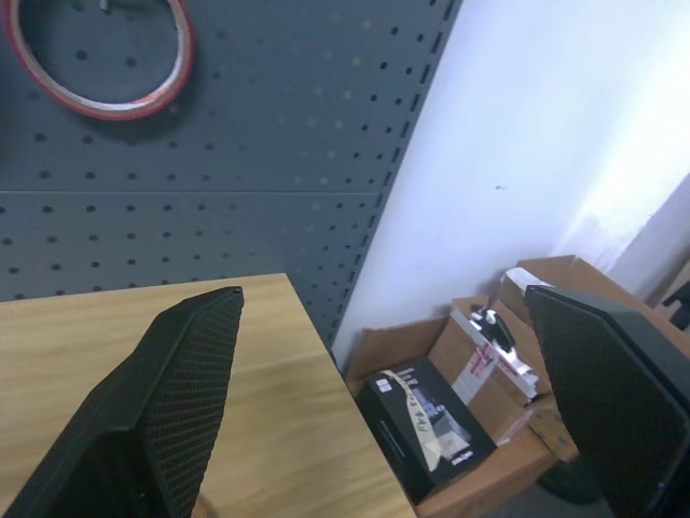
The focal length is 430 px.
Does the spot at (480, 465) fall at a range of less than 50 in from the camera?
Yes.
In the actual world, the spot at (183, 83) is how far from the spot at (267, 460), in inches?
Around 9.8 in.
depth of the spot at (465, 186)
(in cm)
Around 58.1 cm.
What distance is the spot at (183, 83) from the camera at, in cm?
Around 26.3 cm.
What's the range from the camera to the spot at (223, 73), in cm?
Around 27.5 cm.
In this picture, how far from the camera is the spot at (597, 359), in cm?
Around 7.5 cm.
